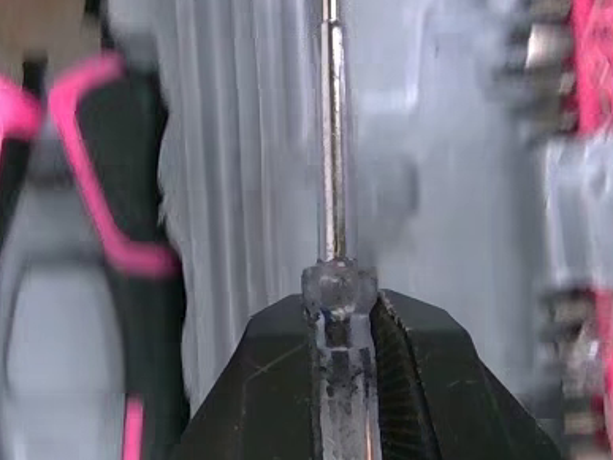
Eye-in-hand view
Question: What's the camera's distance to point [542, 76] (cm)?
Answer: 13.6 cm or so.

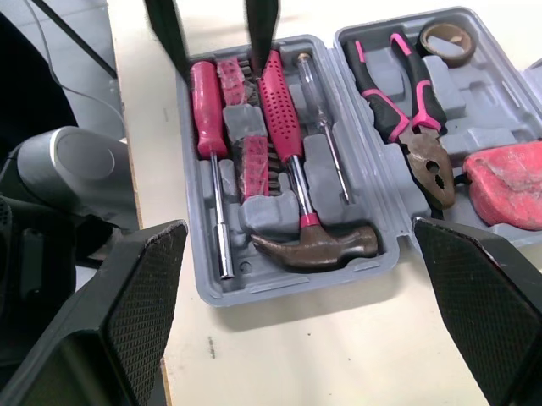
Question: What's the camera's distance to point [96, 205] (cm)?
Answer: 34.9 cm or so.

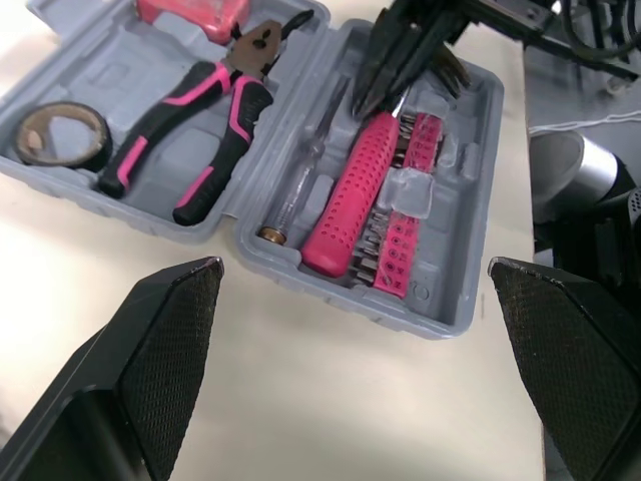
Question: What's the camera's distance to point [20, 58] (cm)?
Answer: 22.3 cm or so.

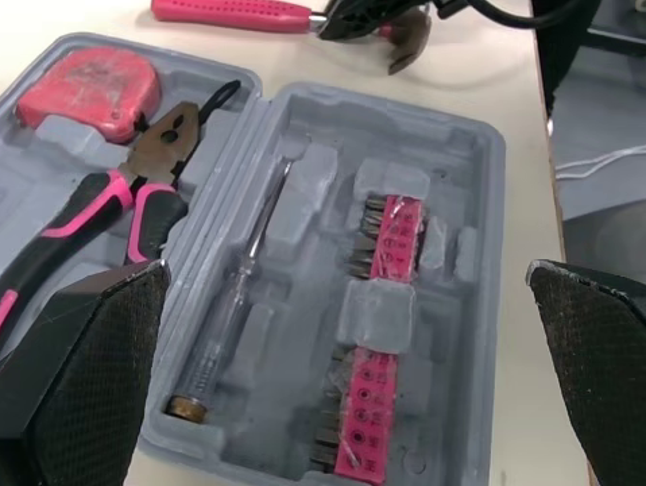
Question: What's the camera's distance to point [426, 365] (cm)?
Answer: 21.1 cm or so.

